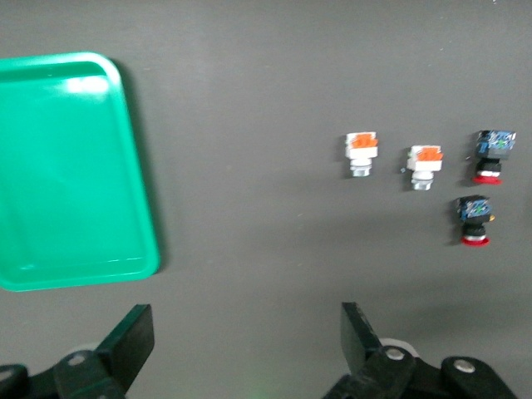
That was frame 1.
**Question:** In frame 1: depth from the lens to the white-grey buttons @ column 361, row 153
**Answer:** 45.2cm.

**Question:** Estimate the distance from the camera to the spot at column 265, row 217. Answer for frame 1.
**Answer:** 50.7cm.

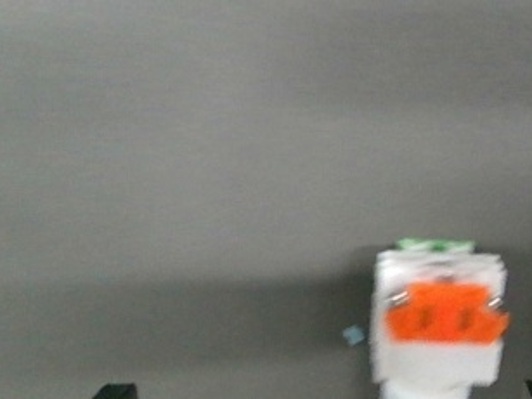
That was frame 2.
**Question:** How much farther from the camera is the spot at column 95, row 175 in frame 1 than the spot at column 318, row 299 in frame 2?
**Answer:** 25.7cm.

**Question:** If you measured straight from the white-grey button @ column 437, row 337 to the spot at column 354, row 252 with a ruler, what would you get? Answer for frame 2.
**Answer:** 4.0cm.

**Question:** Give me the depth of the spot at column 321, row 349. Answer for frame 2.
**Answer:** 23.3cm.

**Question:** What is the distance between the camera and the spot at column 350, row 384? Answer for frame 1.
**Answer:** 8.5cm.

